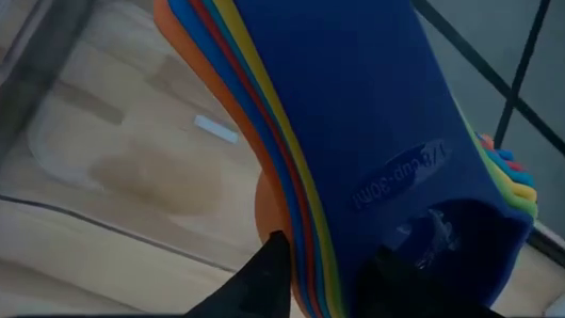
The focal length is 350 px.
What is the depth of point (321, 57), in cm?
8.0
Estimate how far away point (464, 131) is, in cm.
8.7
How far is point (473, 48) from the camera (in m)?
1.87
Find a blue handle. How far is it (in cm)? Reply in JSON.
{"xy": [397, 178], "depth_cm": 8.5}
